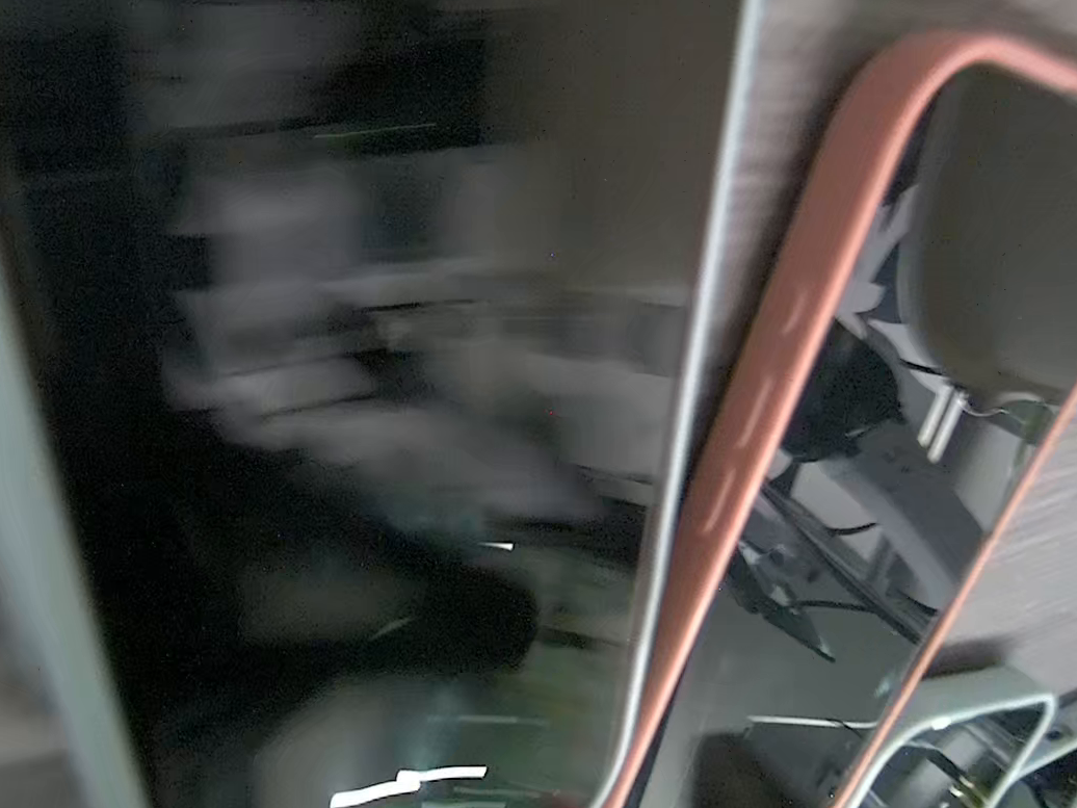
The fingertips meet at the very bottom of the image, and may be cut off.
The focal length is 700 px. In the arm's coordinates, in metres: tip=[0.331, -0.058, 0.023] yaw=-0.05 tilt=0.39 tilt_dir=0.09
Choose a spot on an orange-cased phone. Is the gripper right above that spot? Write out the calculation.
Orange-cased phone: at (941, 433)
Spot straight below the gripper: (418, 719)
Error right in the picture ≈ 0.099 m
Error up in the picture ≈ 0.027 m
Picture right, in the arm's axes = (cos(yaw), sin(yaw)) = (cos(-0.05), sin(-0.05)) = (0.999, -0.050)
Picture up, in the arm's axes = (-sin(yaw), cos(yaw)) = (0.050, 0.999)
Move = error right × picture right + error up × picture up = 0.099 × (0.999, -0.050) + 0.027 × (0.050, 0.999) = (0.100, 0.022) m
Target = tip + move = (0.331, -0.058) + (0.100, 0.022) = (0.431, -0.036) m
Distance to move = √(0.100² + 0.022²) = 0.102 m
Lined up (within 0.02 m)? 0.102 ≥ 0.02, so no
